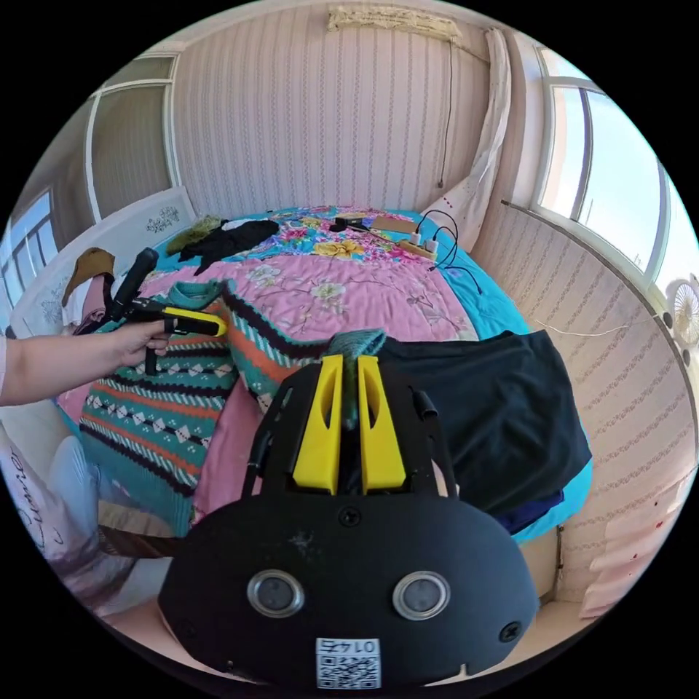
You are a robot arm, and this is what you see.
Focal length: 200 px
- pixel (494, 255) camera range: 1.25 m
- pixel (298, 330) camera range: 0.48 m
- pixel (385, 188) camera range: 1.35 m
